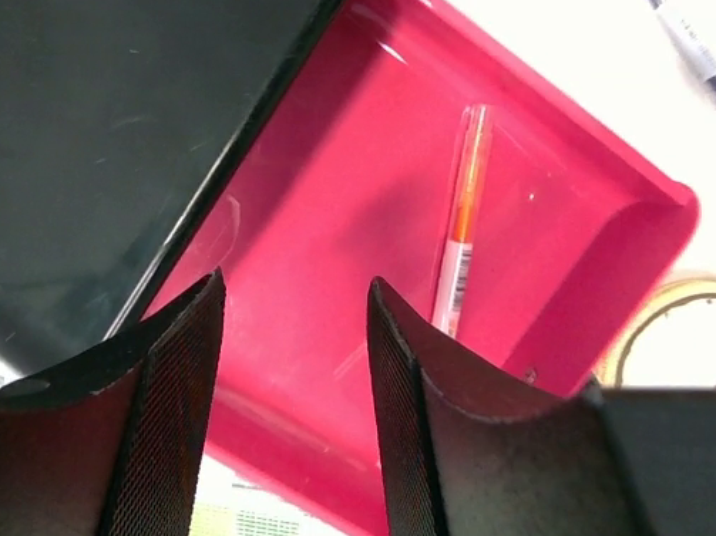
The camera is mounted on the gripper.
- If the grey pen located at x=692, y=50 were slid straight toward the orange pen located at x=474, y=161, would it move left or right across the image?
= left
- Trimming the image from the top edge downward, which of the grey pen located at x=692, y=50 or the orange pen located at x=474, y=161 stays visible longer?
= the orange pen
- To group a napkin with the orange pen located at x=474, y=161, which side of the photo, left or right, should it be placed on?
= right
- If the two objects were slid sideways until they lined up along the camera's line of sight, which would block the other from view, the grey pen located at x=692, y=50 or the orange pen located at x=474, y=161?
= the orange pen
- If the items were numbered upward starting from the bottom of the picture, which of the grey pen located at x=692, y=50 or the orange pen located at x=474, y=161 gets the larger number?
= the grey pen
